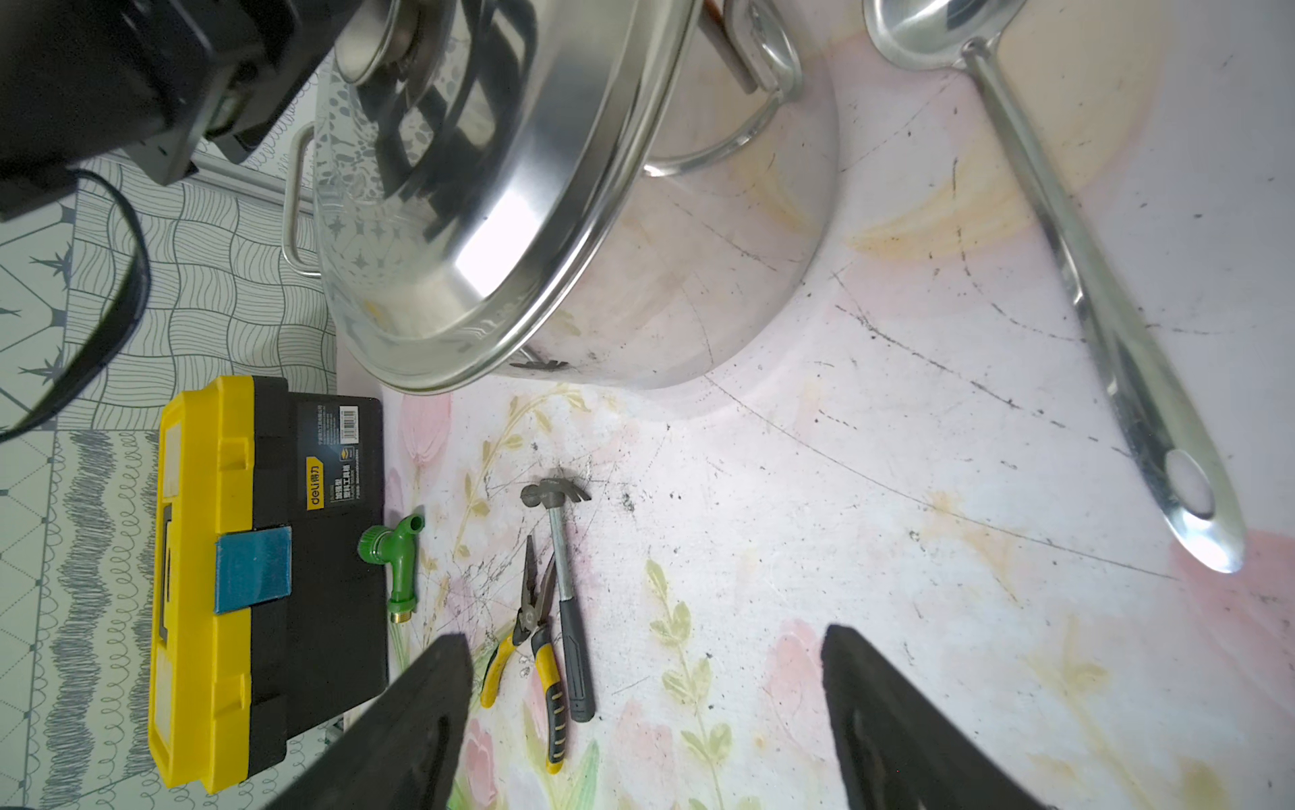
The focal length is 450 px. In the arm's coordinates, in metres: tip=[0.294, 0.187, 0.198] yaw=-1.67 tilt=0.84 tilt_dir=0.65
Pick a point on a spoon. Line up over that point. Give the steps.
Spoon: pixel (1093, 301)
Spot straight below the gripper: (853, 535)
Offset right in the image ≈ 0.099 m
Offset up in the image ≈ 0.099 m
Image right, in the arm's axes = (cos(yaw), sin(yaw)) = (cos(-1.67), sin(-1.67)) = (-0.099, -0.995)
Image up, in the arm's axes = (-sin(yaw), cos(yaw)) = (0.995, -0.099)
Move = offset right × image right + offset up × image up = 0.099 × (-0.099, -0.995) + 0.099 × (0.995, -0.099) = (0.089, -0.108) m
Goal = tip + move = (0.294, 0.187) + (0.089, -0.108) = (0.383, 0.079) m
Distance to move = √(0.089² + (-0.108)²) = 0.140 m
Lined up already (within 0.02 m)? 0.140 ≥ 0.02, so no
